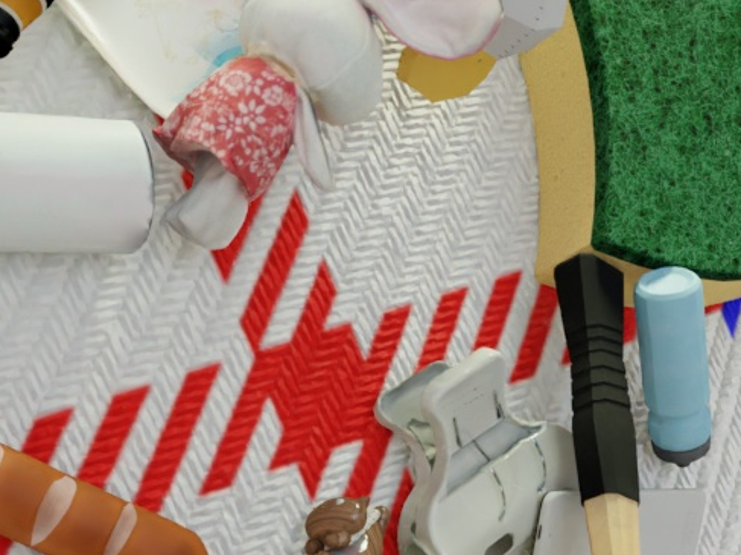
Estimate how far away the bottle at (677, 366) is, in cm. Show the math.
Edge pixels: (665, 267), (683, 466)
Real size ≈ 12.0 cm
Size in pixels = √((683 − 665)² + (466 − 267)²) = 200 px
Focal length ≈ 1400 px
Depth = focal length × real size ÷ size in pixels = 1400 × 12.0 ÷ 200 = 84.0 cm
